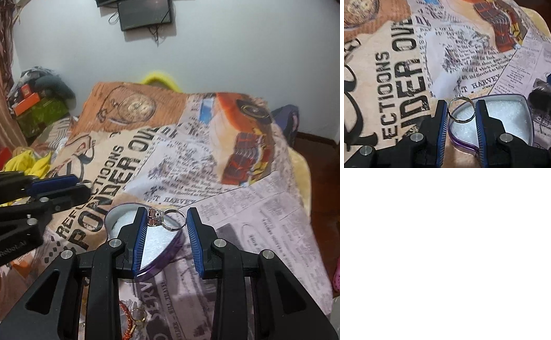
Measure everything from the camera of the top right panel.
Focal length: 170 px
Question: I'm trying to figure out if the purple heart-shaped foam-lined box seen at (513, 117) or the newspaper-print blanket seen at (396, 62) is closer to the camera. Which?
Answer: the purple heart-shaped foam-lined box

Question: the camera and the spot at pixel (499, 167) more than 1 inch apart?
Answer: yes

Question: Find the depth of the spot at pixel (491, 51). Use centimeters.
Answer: 29.8 centimeters

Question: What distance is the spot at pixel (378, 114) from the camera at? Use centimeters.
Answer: 21.0 centimeters

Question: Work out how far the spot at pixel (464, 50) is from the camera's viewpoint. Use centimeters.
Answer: 27.8 centimeters

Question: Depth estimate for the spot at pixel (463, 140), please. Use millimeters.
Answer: 172 millimeters

